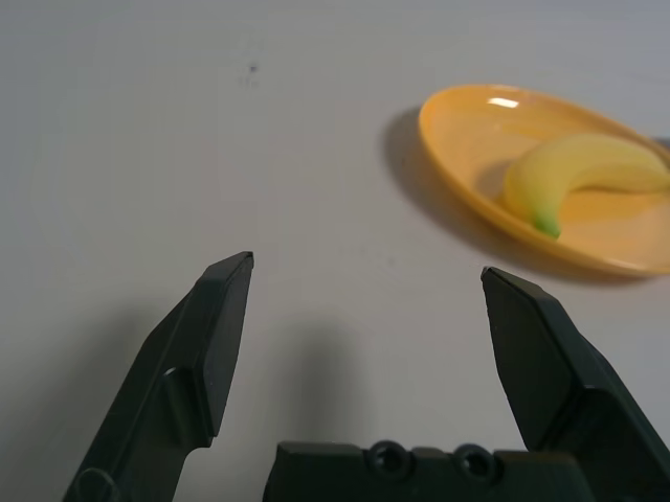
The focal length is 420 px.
Query: Depth to the point at <143, 442>, please. Report lengths in m. Round it. Use a full sentence.
Result: The z-distance from the camera to the point at <143, 442> is 0.07 meters.
Query: Depth to the point at <426, 455>, please. Report lengths in m. Round it. Use a full sentence.
Result: The z-distance from the camera to the point at <426, 455> is 0.06 meters.
Query: Depth to the point at <551, 342>, please. Report lengths in m. Round it. Use a full sentence.
Result: The z-distance from the camera to the point at <551, 342> is 0.09 meters.
